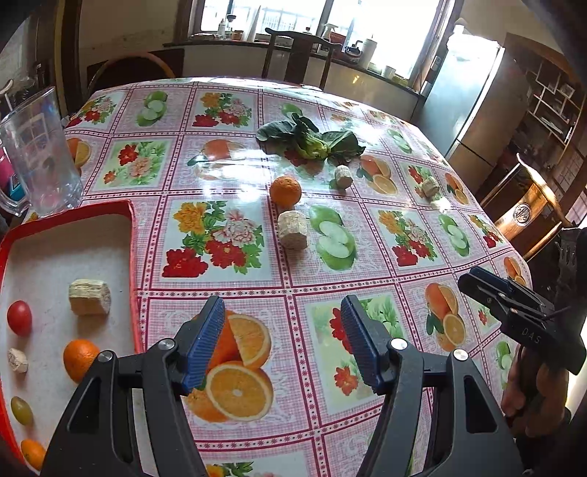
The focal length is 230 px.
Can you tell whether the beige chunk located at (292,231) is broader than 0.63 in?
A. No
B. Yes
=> B
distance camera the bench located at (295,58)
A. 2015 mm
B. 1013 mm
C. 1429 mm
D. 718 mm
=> B
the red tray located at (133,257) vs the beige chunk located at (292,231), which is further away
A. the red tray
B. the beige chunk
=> B
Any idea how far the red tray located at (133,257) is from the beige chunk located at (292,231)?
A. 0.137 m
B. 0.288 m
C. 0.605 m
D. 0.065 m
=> A
